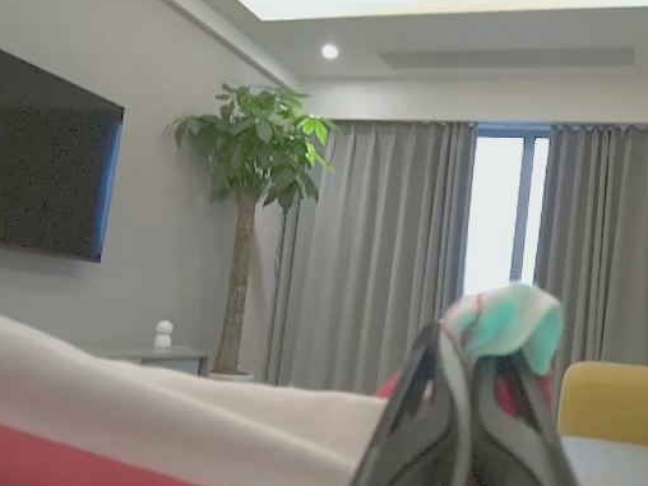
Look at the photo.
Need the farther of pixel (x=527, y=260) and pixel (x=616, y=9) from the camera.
Pixel (x=527, y=260)
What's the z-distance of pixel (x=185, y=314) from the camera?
12.0 feet
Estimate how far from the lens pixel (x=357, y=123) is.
14.3 feet
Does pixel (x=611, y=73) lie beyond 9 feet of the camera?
Yep
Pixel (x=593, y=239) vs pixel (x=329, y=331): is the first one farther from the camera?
Nope
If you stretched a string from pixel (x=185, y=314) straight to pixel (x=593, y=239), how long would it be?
7.7 feet
